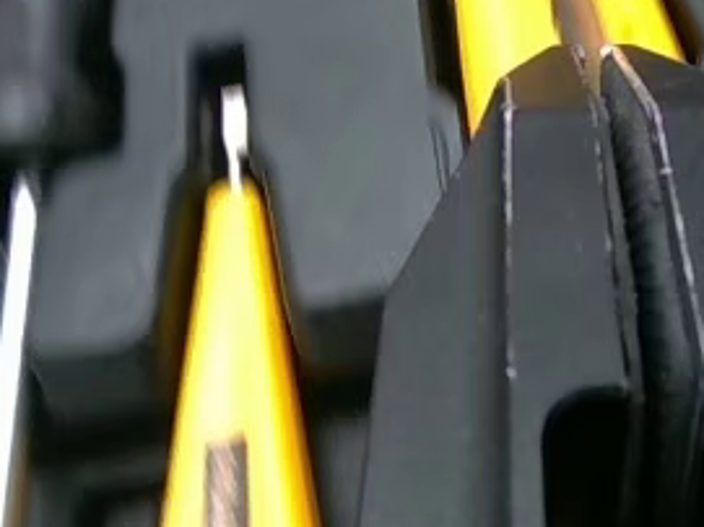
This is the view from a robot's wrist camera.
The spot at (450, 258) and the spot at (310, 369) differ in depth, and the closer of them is the spot at (450, 258).
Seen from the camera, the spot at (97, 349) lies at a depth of 0.121 meters.
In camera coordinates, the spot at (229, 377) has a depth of 0.118 meters.
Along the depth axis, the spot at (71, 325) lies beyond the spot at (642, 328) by 0.060 meters.
